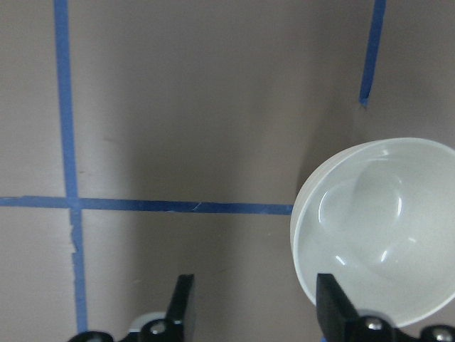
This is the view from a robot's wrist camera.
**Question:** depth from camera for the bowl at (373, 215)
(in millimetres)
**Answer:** 305

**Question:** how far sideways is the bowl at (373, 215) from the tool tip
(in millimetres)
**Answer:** right 120

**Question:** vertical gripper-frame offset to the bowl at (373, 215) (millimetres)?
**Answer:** up 1

